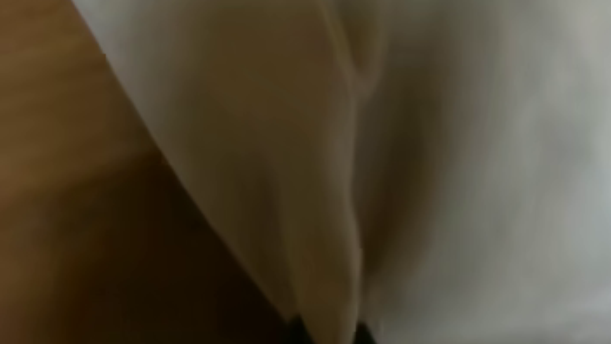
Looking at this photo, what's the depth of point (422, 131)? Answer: 9 cm
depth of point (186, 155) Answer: 10 cm
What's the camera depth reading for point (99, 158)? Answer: 10 cm
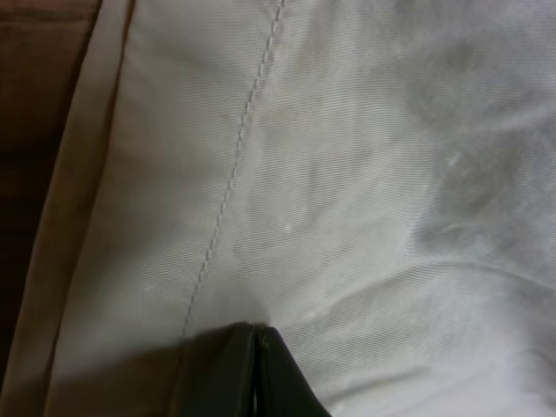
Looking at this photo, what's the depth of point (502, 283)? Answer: 12 cm
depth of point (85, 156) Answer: 8 cm
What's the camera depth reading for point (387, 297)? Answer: 11 cm
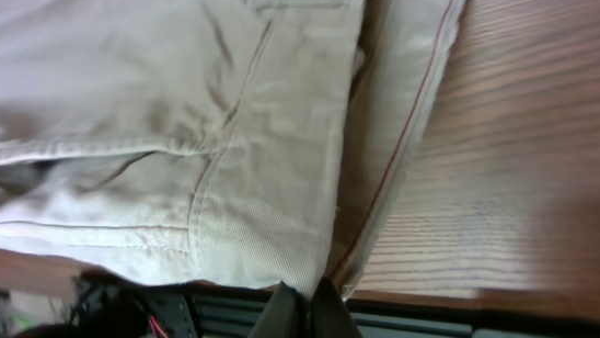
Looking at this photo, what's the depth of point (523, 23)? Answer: 22 cm
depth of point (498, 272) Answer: 27 cm
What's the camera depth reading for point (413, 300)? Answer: 31 cm
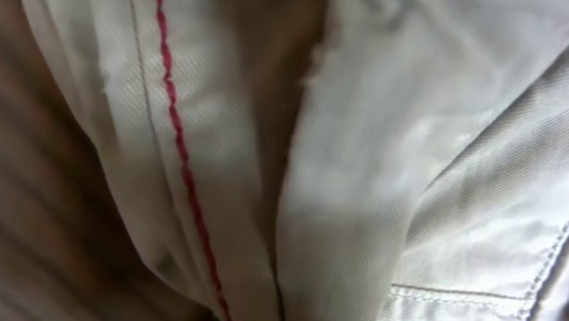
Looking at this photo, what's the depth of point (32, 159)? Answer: 8 cm
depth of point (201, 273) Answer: 9 cm
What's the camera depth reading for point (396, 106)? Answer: 9 cm
